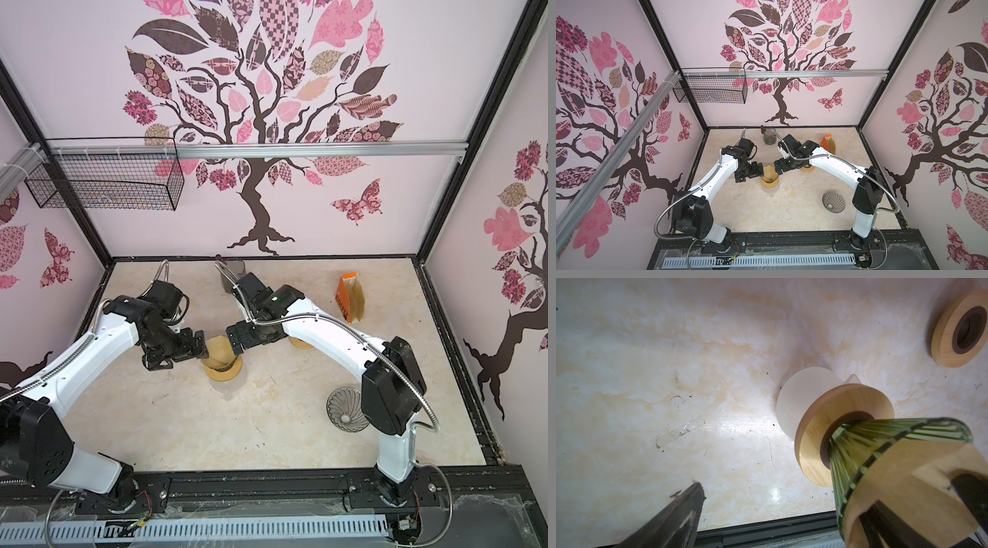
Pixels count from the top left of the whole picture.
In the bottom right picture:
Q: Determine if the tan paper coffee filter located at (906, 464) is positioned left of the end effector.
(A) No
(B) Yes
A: A
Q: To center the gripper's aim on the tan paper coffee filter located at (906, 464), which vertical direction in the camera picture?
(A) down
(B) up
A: B
